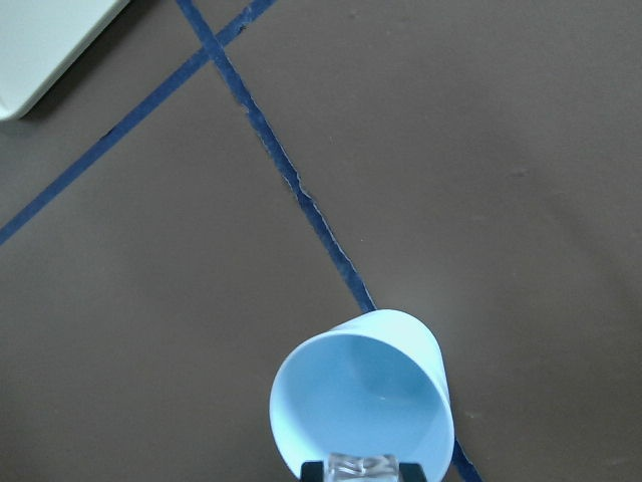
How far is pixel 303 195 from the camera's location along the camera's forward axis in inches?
10.87

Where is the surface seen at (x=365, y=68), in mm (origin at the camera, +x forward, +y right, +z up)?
(258, 24, 95)

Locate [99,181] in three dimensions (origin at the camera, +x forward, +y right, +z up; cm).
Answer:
(32.1, -15.4, 4.0)

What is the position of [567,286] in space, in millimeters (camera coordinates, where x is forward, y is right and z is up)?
(236, 125, -24)

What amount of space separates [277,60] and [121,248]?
165 millimetres

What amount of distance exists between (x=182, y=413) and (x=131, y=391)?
0.042 metres

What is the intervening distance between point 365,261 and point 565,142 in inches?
4.71

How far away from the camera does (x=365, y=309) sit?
0.270m

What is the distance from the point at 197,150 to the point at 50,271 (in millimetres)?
153

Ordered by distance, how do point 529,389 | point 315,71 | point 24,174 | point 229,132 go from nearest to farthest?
point 529,389 → point 315,71 → point 229,132 → point 24,174

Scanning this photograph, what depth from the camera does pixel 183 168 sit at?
30.0cm

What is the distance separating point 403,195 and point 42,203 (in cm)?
26.3

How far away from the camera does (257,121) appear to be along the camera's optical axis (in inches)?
11.07

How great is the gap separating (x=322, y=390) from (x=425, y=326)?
2.69 inches

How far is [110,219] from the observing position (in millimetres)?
321

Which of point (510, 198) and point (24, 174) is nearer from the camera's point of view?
point (510, 198)

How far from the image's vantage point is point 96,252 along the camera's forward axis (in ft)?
1.075

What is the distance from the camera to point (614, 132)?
0.224 m

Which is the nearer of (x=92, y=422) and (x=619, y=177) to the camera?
(x=619, y=177)

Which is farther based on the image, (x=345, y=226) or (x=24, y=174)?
(x=24, y=174)

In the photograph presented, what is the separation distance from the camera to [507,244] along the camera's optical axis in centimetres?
24.3

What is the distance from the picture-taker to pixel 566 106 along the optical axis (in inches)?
9.04

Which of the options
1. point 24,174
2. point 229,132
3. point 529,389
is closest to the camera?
point 529,389
